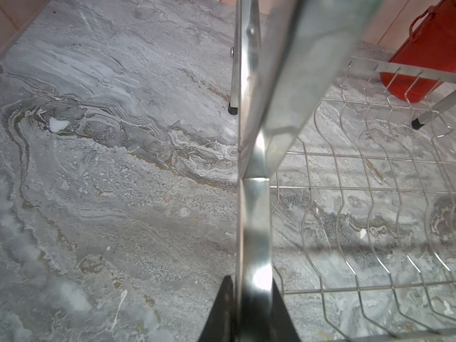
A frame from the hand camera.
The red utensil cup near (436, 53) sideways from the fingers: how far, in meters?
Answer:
Right 0.279 m
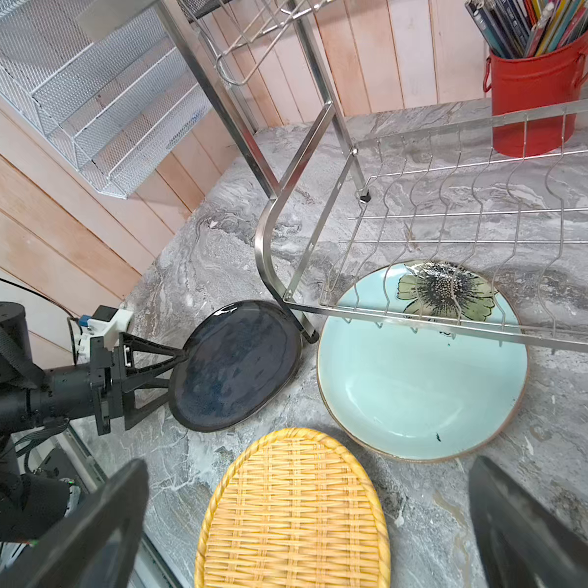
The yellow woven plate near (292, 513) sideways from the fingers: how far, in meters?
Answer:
Left 0.011 m
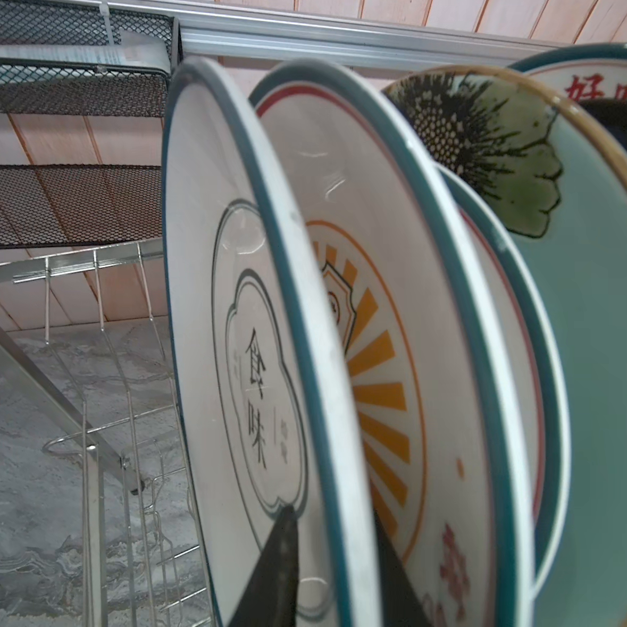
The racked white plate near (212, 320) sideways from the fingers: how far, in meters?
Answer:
Left 0.049 m
